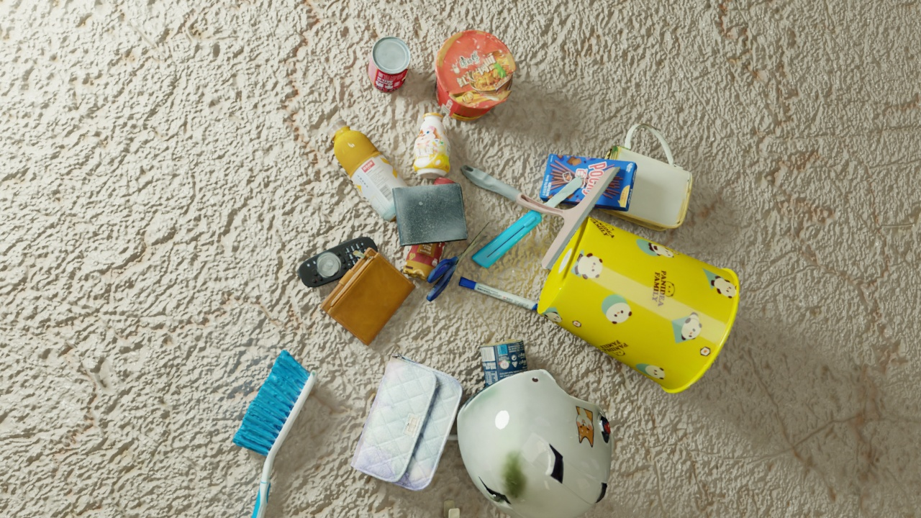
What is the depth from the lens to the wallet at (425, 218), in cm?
108.3
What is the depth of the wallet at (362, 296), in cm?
108.8
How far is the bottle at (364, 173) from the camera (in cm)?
110.8
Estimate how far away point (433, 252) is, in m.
1.094
